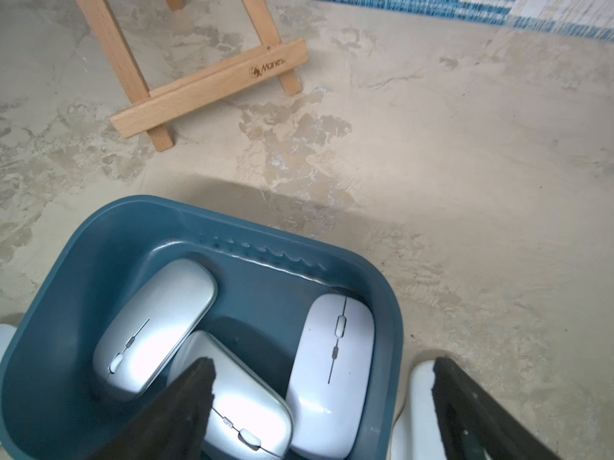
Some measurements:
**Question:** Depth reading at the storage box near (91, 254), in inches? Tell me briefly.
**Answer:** It's about 8.5 inches away.

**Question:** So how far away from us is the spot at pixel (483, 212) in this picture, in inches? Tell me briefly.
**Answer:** 9.7 inches from the camera.

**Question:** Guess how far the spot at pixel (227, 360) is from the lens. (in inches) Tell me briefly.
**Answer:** About 7.9 inches from the camera.

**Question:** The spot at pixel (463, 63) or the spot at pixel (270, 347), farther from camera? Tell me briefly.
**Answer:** The spot at pixel (463, 63) is further away.

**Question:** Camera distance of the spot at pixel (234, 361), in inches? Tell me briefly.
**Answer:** Approximately 7.9 inches.

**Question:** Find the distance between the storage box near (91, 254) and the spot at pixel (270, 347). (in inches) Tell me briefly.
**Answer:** About 6.2 inches, straight-line.

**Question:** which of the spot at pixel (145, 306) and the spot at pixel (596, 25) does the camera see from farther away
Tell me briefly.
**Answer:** The spot at pixel (596, 25) lies farther out.

